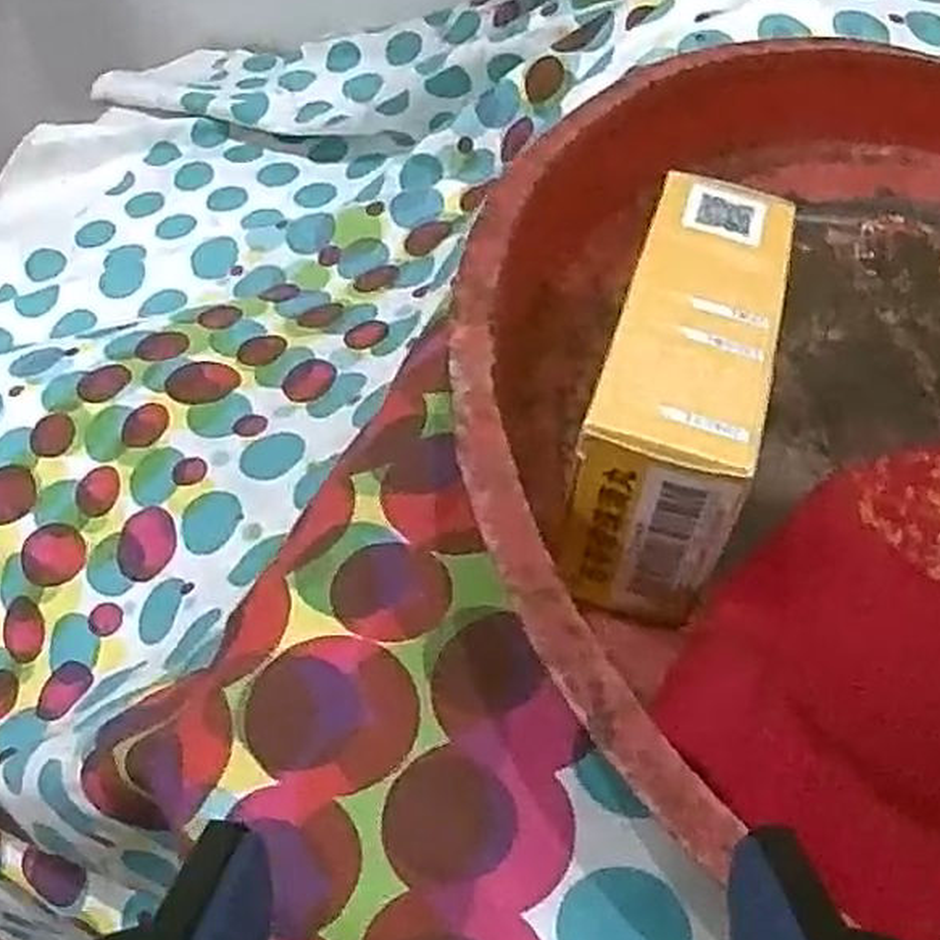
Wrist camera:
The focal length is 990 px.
Based on the image, is the tall yellow box located at (669, 447) less than 56 mm across? Write 1 for yes and 0 for no.
=> 1
Work out the camera-relative left/right, up/down and forward/back move that takes the polka-dot cloth located at (95, 549) to the spot where the tall yellow box located at (669, 447) is. Give it in millimeters.
=> right by 170 mm, up by 12 mm, back by 168 mm
In terms of the image's left and right, which way does the round red tray located at (919, 171) go to reach the polka-dot cloth located at (95, 549)?
=> left
The tall yellow box located at (669, 447) is fixed. To meet it, should the round red tray located at (919, 171) go farther from the camera or closer to the camera? Reply with one of those two words.
=> closer
To bring the round red tray located at (919, 171) over to the polka-dot cloth located at (95, 549), does the robot need to move it down or up in the image?
=> down
